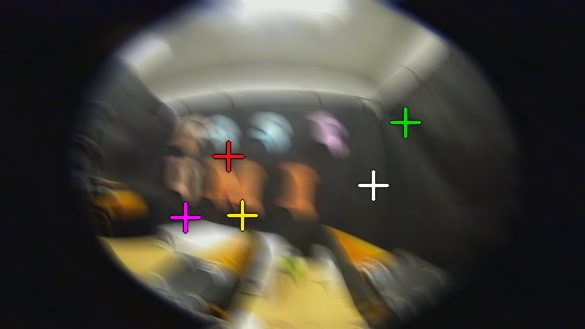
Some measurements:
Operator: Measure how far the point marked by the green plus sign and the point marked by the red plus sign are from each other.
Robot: about 1220mm
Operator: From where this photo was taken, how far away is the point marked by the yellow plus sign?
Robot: about 814mm
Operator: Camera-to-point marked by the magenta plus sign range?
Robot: about 794mm
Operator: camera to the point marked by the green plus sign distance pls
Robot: about 699mm
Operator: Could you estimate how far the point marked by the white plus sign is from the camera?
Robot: about 832mm
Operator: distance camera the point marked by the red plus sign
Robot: about 896mm
